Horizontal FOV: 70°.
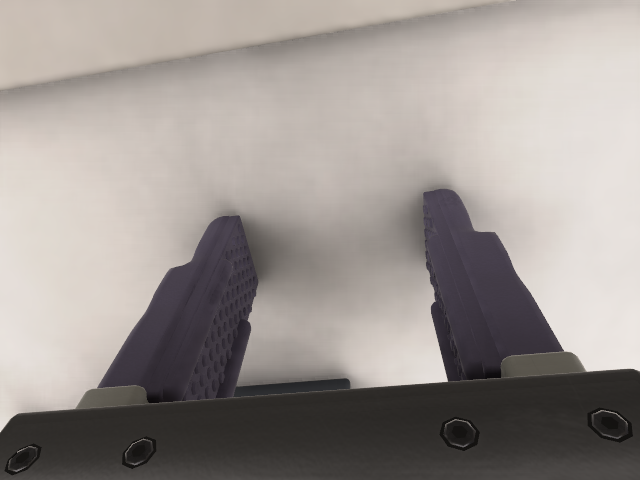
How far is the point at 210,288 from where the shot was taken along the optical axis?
115 mm

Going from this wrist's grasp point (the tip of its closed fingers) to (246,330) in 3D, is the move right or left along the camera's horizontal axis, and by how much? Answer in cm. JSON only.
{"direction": "left", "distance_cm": 2.7}

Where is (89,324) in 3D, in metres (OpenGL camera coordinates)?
(-0.091, -0.033, -0.179)

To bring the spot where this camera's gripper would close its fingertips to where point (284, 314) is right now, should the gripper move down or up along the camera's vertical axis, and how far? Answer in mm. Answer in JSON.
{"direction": "down", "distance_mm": 28}

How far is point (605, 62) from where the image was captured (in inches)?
4.79

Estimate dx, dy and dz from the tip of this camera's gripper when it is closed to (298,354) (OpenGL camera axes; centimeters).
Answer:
(-1.4, -4.6, -2.8)

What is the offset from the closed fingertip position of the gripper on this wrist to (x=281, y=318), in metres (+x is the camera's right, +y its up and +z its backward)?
(-0.020, -0.030, -0.019)

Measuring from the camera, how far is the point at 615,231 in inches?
5.77

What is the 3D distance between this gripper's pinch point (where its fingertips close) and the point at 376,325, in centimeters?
4.0

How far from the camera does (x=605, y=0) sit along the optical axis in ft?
0.376

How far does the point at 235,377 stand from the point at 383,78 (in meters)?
0.091

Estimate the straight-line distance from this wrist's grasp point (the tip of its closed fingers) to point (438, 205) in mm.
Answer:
37

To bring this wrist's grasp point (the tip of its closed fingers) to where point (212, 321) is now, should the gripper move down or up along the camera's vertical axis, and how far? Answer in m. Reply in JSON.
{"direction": "down", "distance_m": 0.020}

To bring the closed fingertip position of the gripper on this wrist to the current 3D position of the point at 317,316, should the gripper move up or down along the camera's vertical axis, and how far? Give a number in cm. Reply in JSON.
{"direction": "down", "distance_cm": 2.9}

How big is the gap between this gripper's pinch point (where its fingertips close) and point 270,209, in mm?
24

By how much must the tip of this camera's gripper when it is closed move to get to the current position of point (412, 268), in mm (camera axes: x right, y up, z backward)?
(27, -10, -4)

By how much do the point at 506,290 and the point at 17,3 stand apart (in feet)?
0.399

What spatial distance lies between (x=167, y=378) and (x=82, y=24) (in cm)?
7.9

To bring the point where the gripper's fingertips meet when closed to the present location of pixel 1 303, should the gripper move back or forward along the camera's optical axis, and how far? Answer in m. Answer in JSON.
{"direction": "forward", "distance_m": 0.023}

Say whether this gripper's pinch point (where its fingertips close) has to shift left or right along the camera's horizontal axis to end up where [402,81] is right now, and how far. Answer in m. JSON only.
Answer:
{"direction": "right", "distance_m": 0.018}
